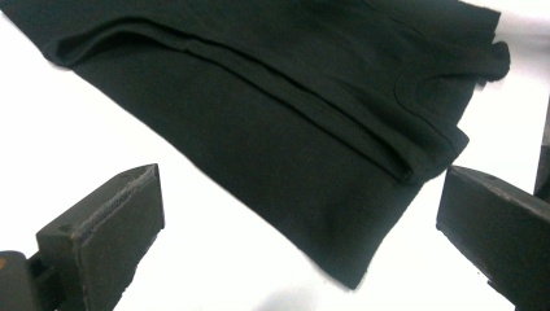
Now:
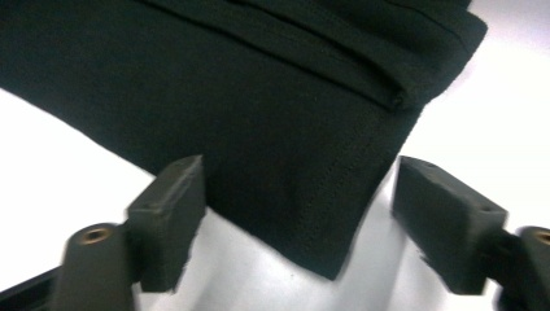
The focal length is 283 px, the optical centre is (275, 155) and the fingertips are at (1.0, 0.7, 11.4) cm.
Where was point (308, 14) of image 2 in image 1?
[350, 107]
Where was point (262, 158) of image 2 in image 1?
[310, 197]
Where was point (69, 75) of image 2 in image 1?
[180, 114]
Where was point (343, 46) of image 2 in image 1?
[372, 132]
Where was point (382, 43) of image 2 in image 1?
[399, 136]
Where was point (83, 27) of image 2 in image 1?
[191, 83]
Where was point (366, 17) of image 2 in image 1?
[390, 116]
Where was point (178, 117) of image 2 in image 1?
[253, 158]
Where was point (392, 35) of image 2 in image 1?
[406, 132]
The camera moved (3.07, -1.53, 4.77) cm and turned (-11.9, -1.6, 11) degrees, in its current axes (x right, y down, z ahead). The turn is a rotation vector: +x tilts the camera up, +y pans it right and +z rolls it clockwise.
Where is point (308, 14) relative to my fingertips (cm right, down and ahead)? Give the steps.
Same point in image 1: (350, 107)
Lens distortion: small
With the camera's turn undone = (350, 107) rotated by (11.9, 1.6, -11) degrees = (346, 27)
Parallax in x = 346 - 308 = 38 px
Pixels from centre = 346 - 275 = 71 px
Depth = (focal length * move right - pixels from centre * move ahead) / parallax = (283 * 3.07 - 71 * 4.77) / 38 = (868.81 - 338.67) / 38 = 530.14 / 38 = 14.0 cm
Right of the camera = (x - centre x) * depth / focal length = (308 - 275) * 14.0 / 283 = 1.6 cm
Down from the camera = (y - centre y) * depth / focal length = (14 - 155) * 14.0 / 283 = -7.0 cm
From the fingertips = (right, down, depth) - fingertips = (1.6, -7.0, 14.0) - (1.0, 0.7, 11.4) = (0.6, -7.7, 2.6) cm
Between the fingers? no
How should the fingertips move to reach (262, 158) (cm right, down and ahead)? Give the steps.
Same point in image 1: (310, 197)
Lens distortion: small
With the camera's turn undone = (310, 197) rotated by (11.9, 1.6, -11) degrees = (320, 130)
Parallax in x = 320 - 262 = 58 px
Pixels from centre = 320 - 275 = 45 px
Depth = (focal length * move right - pixels from centre * move ahead) / parallax = (283 * 3.07 - 45 * 4.77) / 58 = (868.81 - 214.65) / 58 = 654.16 / 58 = 11.3 cm
Right of the camera = (x - centre x) * depth / focal length = (262 - 275) * 11.3 / 283 = -0.5 cm
Down from the camera = (y - centre y) * depth / focal length = (158 - 155) * 11.3 / 283 = 0.1 cm
From the fingertips = (right, down, depth) - fingertips = (-0.5, 0.1, 11.3) - (1.0, 0.7, 11.4) = (-1.5, -0.6, -0.1) cm
Between the fingers? yes
